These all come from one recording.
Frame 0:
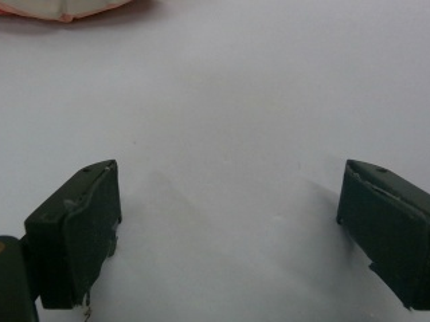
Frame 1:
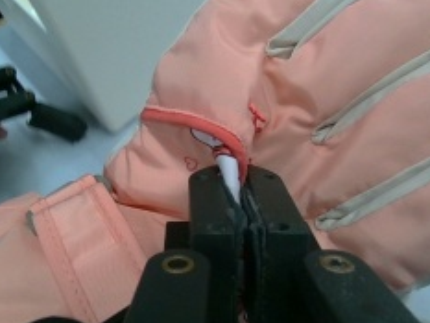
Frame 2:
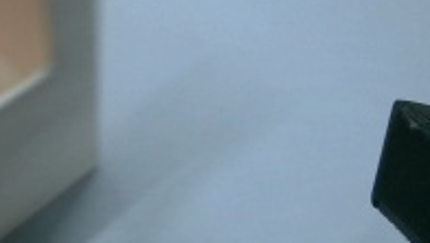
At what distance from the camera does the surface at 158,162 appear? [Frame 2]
20.2 centimetres
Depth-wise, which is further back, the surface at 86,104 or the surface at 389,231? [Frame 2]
the surface at 389,231
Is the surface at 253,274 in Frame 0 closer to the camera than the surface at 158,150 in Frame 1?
yes
